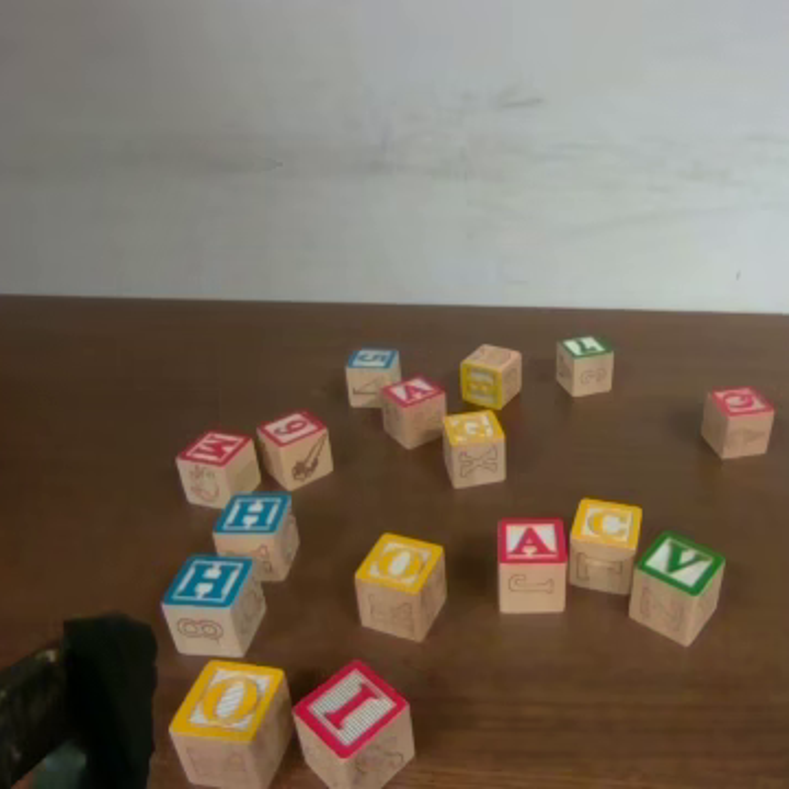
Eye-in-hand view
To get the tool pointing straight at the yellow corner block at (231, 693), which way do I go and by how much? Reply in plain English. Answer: To point right at the yellow corner block at (231, 693), I need to shift 0.097 metres to the left and 0.135 metres down.
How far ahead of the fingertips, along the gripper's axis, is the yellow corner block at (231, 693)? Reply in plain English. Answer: Projected onto the approach axis, the distance from the fingertips to the yellow corner block at (231, 693) comes to 0.110 metres.
